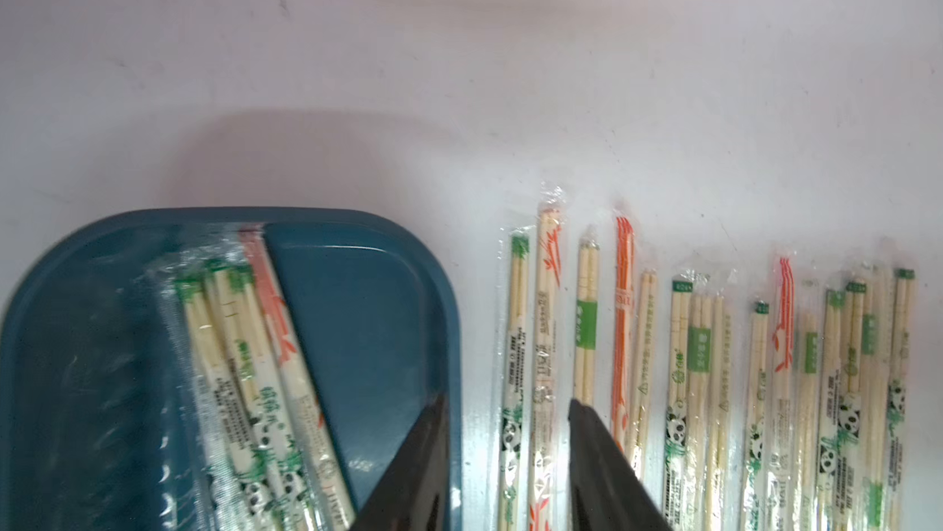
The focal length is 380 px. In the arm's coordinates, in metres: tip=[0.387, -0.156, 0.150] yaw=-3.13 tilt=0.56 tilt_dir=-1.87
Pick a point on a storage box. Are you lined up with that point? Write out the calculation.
Storage box: pixel (360, 327)
Going straight down, the gripper lands at: (462, 319)
Gap right in the picture ≈ -0.057 m
Gap up in the picture ≈ -0.002 m
Picture right, in the arm's axes = (cos(yaw), sin(yaw)) = (cos(-3.13), sin(-3.13)) = (-1.000, -0.012)
Picture up, in the arm's axes = (-sin(yaw), cos(yaw)) = (0.012, -1.000)
Move = gap right · picture right + gap up · picture up = -0.057 · (-1.000, -0.012) + (-0.002) · (0.012, -1.000) = (0.057, 0.003) m
Goal = tip + move = (0.387, -0.156) + (0.057, 0.003) = (0.444, -0.153) m
Length of the move = √(0.057² + 0.003²) = 0.057 m
Lined up (within 0.02 m)? 0.057 ≥ 0.02, so no
